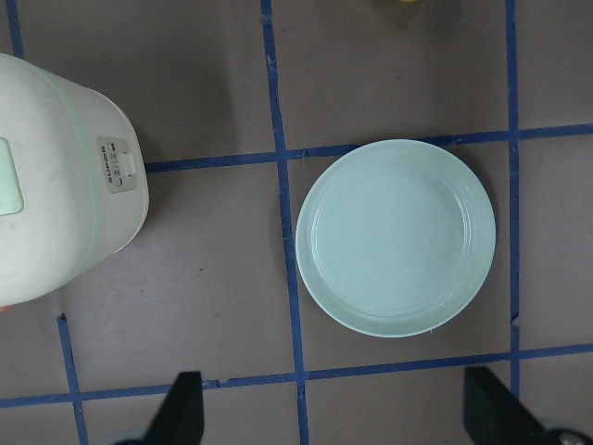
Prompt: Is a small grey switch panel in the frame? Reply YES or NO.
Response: YES.

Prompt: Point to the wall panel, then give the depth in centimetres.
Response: No wall panel in view, so I can't say.

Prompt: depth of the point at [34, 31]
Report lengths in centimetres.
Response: It's about 41.7cm away.

